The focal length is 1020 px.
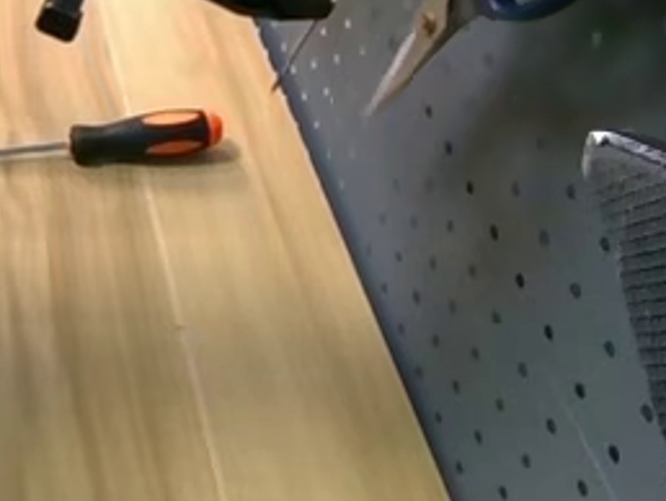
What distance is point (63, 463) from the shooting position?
427 mm

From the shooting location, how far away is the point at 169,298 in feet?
1.63

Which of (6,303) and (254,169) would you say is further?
(254,169)

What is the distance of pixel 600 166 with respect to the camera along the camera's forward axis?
11.1 centimetres

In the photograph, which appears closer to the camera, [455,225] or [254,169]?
[455,225]

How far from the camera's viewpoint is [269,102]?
2.023 feet

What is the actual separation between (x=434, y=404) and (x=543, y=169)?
14.0cm

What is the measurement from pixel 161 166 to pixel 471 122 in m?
0.20

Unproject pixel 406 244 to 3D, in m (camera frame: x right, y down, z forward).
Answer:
(0.033, -0.004, 0.499)

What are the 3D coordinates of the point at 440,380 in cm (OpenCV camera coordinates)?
(4.5, 5.6, 47.7)

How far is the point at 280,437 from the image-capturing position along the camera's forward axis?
462 millimetres

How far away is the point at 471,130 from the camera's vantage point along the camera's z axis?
1.417ft

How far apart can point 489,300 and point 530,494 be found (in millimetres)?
75

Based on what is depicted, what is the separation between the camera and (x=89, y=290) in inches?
19.21

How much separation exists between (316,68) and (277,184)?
0.241ft

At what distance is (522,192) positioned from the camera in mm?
402

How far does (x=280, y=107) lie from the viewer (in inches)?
24.34

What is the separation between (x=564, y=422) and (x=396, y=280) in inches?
5.13

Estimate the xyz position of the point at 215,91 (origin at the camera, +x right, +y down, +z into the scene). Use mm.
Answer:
(-71, -96, 610)

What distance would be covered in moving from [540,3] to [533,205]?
9.1 centimetres
